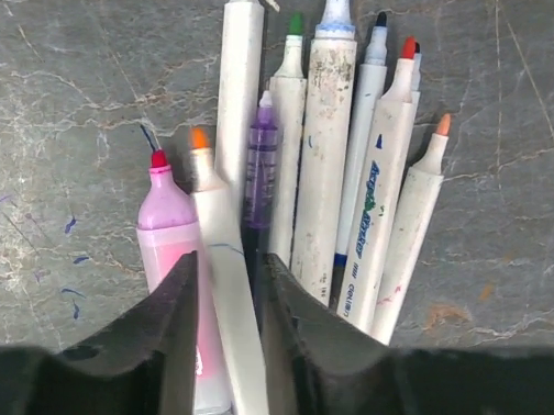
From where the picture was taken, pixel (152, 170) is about 15.7 centimeters away.
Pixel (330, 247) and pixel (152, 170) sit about 6.7 centimeters from each other.
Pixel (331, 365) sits 6.7 centimeters from the camera.
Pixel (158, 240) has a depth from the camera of 15.8 centimeters.
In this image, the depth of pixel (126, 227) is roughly 16.9 centimeters.
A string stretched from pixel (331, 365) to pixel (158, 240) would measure 10.3 centimeters.
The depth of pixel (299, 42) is 15.4 centimeters.
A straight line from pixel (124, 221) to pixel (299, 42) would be 8.6 centimeters long.
